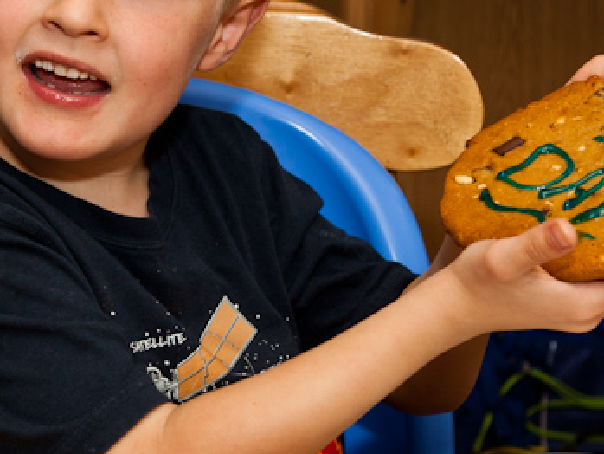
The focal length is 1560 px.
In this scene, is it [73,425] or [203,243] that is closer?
[73,425]

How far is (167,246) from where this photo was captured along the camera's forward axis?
101cm

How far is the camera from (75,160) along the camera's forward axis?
3.18 ft

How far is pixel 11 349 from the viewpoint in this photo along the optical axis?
0.83m

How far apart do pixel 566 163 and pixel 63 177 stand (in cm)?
35

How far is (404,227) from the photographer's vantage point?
1136 mm

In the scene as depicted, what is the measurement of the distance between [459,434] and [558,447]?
0.43ft

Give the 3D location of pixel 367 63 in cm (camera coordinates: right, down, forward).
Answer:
(5, -13, 119)

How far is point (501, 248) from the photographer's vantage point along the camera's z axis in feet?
2.40

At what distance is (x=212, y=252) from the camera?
104 cm

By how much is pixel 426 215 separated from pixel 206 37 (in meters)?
1.25

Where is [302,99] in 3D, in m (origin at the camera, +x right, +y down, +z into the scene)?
(0.00, -0.10, 1.21)

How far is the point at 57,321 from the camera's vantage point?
826 mm

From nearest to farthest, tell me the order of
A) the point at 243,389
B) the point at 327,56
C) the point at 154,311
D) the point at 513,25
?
the point at 243,389, the point at 154,311, the point at 327,56, the point at 513,25

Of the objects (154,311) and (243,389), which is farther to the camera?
(154,311)

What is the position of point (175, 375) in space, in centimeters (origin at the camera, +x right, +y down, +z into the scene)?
(-8, 9, 98)

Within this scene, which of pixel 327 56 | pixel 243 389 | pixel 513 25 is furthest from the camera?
pixel 513 25

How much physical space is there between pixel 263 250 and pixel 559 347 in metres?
1.00

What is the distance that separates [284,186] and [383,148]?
141mm

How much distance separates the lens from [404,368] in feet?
2.58

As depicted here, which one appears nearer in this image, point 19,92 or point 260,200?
point 19,92

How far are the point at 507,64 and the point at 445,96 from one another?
1.07 m

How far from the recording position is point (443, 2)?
2.15m
